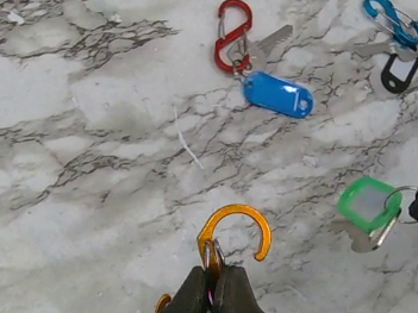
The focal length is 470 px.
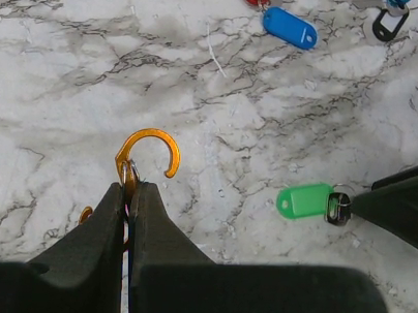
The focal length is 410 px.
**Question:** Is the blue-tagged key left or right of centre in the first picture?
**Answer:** right

